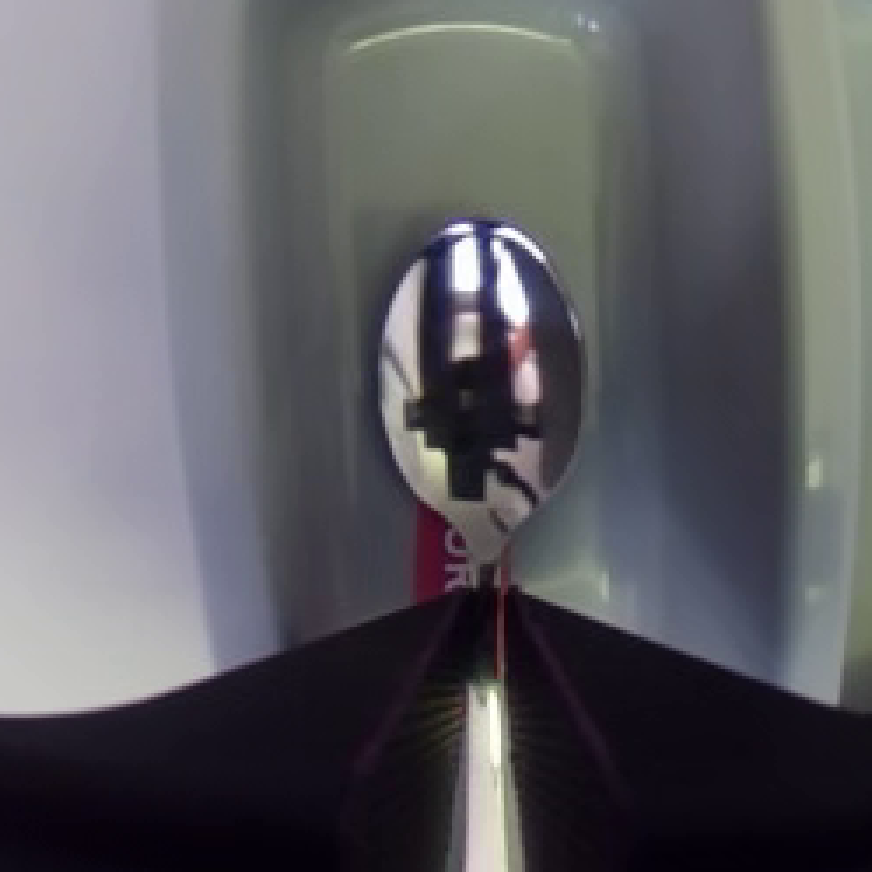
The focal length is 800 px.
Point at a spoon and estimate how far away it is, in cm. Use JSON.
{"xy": [478, 330], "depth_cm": 10.2}
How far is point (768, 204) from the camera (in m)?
0.081
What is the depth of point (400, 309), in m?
0.103
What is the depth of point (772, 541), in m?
0.087
